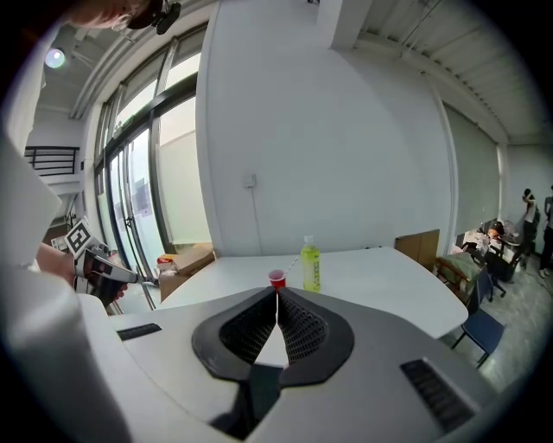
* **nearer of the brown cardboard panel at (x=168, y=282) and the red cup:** The red cup
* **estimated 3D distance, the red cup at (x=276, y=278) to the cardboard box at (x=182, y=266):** 62.9 centimetres
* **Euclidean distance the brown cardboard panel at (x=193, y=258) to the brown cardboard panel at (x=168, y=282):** 27.9 centimetres
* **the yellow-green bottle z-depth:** 40.2 centimetres
